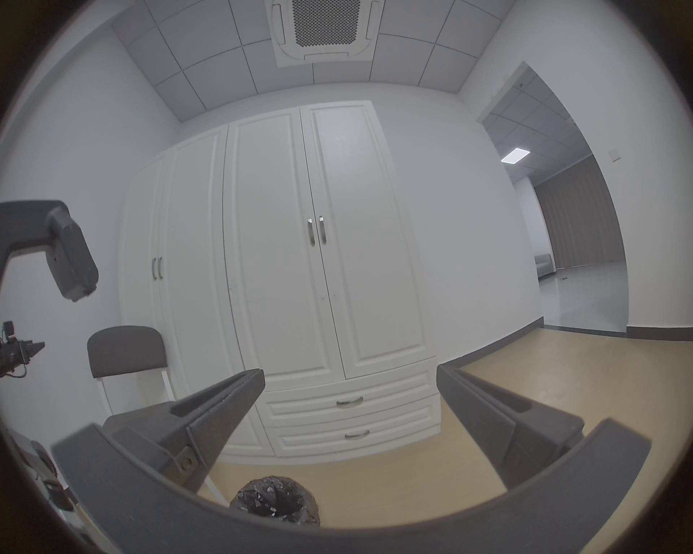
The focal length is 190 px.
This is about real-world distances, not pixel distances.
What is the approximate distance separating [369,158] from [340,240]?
0.409m

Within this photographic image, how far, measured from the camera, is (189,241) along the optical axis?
674mm

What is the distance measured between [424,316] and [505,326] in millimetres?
1299

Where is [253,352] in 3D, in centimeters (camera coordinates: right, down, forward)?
(-37.0, 29.9, 66.7)

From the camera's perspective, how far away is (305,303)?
2.288ft

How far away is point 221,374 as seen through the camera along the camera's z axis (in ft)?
2.119

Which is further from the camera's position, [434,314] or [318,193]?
[434,314]

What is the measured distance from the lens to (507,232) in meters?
1.421

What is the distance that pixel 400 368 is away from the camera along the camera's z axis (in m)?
0.703

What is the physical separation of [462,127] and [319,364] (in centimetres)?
247.6

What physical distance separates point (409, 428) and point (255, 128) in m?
1.627

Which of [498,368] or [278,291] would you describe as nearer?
[278,291]

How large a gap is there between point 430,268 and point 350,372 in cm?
97.8

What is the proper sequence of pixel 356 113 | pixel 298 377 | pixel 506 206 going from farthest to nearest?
1. pixel 506 206
2. pixel 356 113
3. pixel 298 377

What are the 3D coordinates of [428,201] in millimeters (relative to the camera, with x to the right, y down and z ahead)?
(650, -601, 1349)

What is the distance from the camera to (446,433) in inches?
27.09

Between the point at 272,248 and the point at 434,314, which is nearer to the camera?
the point at 272,248

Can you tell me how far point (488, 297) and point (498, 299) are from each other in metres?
0.134

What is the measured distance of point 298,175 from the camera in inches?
28.74

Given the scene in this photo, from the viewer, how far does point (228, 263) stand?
26.88 inches

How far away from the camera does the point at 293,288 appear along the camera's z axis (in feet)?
2.289

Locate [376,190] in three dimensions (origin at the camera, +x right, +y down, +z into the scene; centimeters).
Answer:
(12.7, -36.9, 74.8)

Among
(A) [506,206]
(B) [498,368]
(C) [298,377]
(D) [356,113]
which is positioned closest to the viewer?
(C) [298,377]
